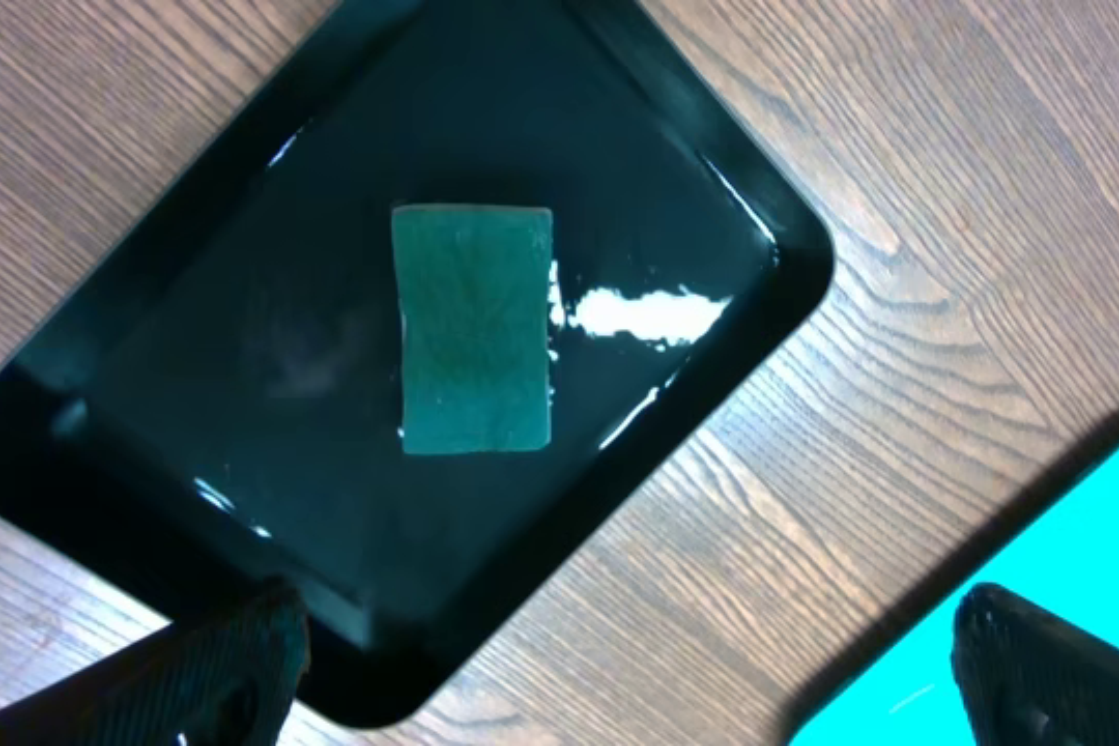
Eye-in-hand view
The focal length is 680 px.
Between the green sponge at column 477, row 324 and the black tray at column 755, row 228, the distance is 12.6 cm.
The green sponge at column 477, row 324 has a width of 5.2 cm.
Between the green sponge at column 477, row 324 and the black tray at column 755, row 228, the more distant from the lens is the black tray.
